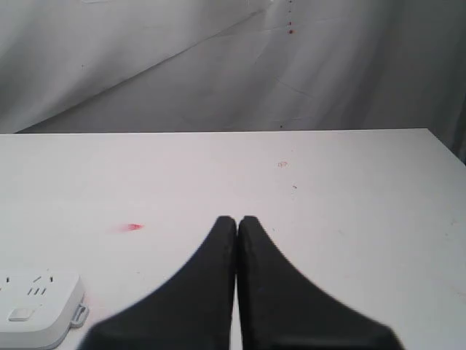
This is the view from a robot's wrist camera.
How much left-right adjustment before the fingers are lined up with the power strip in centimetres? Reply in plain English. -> Lining my fingers up with the power strip takes a sideways move of 16.3 centimeters left.
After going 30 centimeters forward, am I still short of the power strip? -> no
